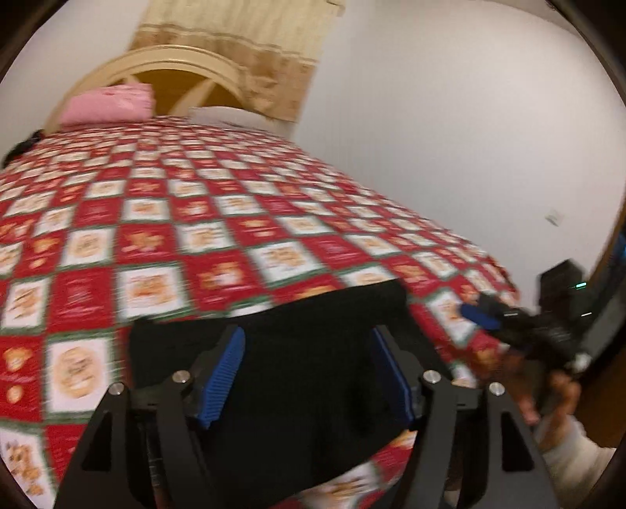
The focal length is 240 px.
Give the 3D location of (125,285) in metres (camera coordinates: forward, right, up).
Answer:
(0.224, -0.213, -0.021)

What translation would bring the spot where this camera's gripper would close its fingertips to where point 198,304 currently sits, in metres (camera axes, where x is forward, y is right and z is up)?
(0.118, -0.120, -0.007)

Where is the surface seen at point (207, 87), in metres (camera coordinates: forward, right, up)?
(1.240, -0.692, 1.268)

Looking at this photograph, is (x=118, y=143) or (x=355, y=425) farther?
(x=118, y=143)

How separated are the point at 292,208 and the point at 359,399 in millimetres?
425

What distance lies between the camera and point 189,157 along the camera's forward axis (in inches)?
24.62

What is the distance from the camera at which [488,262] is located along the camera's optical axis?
0.582 m

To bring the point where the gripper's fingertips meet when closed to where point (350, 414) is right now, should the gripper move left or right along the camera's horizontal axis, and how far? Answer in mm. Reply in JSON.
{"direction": "right", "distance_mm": 38}

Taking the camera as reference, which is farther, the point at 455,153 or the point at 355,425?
the point at 455,153

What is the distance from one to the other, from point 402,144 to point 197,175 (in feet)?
4.923

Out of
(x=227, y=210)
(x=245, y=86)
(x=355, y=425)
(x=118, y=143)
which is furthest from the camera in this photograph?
(x=245, y=86)

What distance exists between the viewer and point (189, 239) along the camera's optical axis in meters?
0.332

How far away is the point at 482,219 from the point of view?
116.9 centimetres

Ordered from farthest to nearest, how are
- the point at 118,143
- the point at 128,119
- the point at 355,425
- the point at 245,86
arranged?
the point at 245,86, the point at 128,119, the point at 118,143, the point at 355,425

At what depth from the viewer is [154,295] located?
23.4 cm

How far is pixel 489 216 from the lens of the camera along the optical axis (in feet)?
3.725

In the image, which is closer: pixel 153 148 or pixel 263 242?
pixel 263 242

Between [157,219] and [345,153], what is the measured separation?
6.074ft

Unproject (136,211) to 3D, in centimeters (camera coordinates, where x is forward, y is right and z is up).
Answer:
(33.0, -29.0, 9.6)

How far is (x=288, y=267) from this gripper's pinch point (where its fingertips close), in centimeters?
19.7

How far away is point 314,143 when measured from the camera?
205.1cm

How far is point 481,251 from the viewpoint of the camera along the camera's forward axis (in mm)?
649

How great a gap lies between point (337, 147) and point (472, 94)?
1.248 m

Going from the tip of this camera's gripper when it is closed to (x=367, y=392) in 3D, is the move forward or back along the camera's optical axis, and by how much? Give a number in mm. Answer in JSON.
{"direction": "forward", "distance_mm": 59}

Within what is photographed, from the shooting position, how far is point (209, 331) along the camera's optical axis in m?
0.175

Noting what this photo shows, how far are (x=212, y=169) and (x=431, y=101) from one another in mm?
1563

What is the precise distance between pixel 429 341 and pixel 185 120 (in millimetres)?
1657
